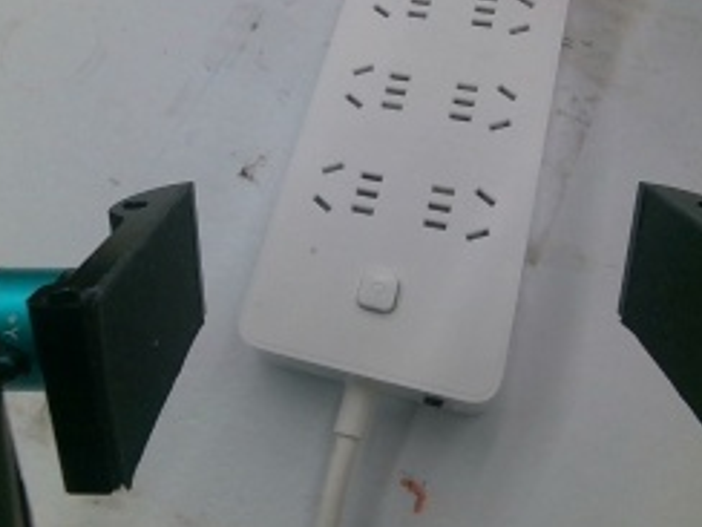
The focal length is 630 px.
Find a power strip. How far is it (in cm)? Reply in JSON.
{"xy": [389, 275], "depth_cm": 20.2}
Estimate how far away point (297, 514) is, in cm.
20.7
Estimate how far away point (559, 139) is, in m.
0.248
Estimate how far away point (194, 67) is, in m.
0.283
